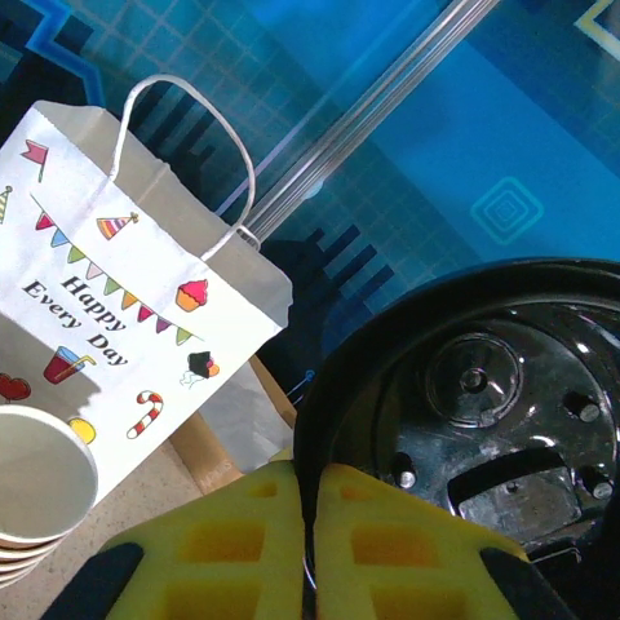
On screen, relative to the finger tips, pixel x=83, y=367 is higher.
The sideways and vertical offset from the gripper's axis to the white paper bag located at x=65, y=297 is 0.171 metres to the left and 0.079 metres down.
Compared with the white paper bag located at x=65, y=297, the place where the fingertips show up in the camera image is lower.
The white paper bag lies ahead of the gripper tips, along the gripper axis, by 0.244 metres.
